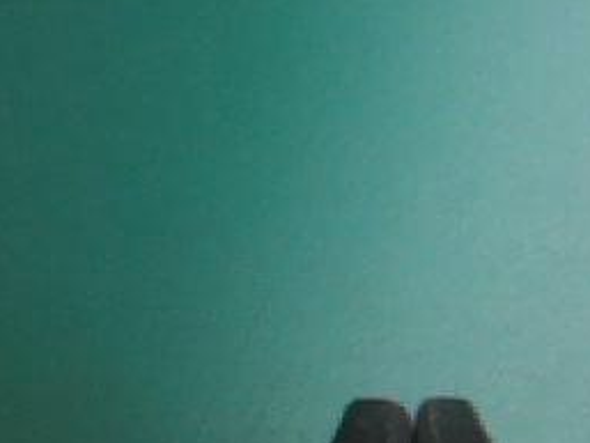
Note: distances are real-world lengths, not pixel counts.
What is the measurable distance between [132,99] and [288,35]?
0.071m

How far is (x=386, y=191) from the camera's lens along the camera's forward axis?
452 millimetres

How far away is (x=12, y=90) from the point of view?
492 mm

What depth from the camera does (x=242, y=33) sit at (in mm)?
490

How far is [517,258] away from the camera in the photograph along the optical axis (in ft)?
1.424

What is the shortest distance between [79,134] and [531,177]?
7.36 inches

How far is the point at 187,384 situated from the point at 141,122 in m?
0.114

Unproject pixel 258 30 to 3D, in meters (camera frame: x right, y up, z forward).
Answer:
(-0.016, 0.082, 0.489)

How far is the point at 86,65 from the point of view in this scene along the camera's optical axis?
492 millimetres

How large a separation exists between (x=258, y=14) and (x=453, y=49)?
0.086 m

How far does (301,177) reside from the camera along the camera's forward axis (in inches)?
18.11

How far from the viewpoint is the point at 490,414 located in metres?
0.413

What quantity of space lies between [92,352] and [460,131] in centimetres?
16.8

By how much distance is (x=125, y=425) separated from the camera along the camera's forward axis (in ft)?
1.408

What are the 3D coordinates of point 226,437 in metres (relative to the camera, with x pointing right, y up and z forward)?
(-0.025, -0.079, 0.423)

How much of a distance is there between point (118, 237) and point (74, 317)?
0.036 metres

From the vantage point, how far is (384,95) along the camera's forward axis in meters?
0.470

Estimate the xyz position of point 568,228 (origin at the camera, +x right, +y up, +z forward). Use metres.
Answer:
(0.107, -0.003, 0.436)
